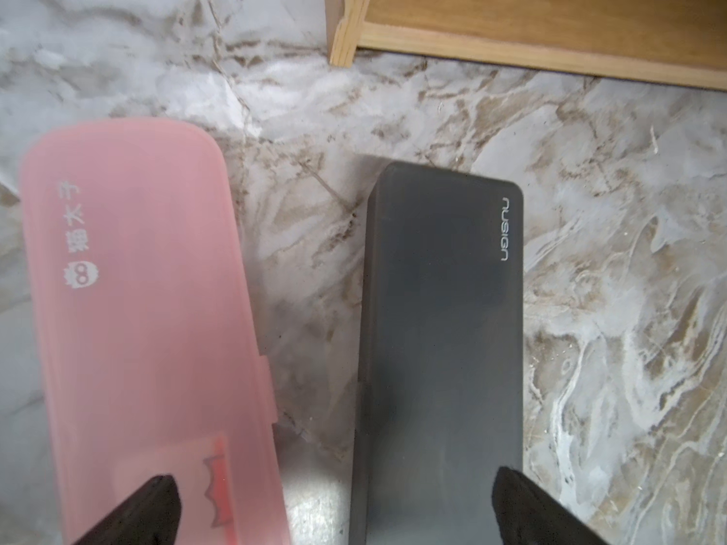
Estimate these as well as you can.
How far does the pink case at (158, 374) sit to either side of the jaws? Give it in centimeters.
left: 6.5

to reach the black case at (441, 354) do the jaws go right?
Yep

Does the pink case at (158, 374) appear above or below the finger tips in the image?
Above

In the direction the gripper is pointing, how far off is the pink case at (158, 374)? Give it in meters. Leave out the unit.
0.033

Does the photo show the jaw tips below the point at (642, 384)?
Yep

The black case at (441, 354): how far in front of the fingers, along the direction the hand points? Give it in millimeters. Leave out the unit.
49

